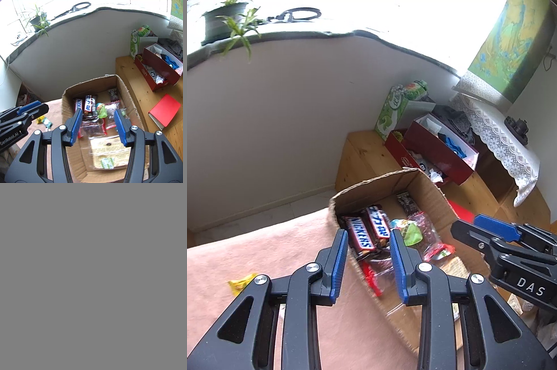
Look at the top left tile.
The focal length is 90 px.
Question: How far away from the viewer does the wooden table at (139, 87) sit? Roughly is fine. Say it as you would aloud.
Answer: Five hundred twenty-six millimetres

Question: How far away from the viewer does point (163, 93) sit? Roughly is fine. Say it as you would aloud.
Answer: Four hundred fifty-two millimetres

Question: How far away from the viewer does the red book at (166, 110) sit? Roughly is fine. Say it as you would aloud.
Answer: Three hundred sixty-three millimetres

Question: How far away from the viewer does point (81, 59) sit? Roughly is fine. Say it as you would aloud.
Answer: Six hundred seventy-three millimetres

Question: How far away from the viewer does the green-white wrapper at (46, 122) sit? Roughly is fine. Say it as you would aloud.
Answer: Two hundred seventy-two millimetres

